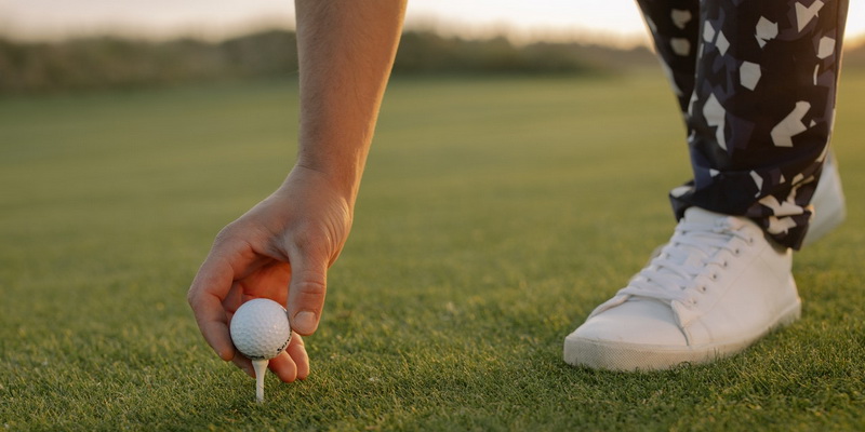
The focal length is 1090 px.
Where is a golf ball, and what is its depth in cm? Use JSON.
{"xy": [261, 328], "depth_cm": 77.5}
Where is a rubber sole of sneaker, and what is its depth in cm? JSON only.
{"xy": [664, 353], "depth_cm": 83.1}
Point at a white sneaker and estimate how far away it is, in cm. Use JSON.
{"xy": [692, 300], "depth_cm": 88.0}
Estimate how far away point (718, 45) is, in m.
0.877
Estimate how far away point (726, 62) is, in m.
0.873
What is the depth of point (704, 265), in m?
0.910
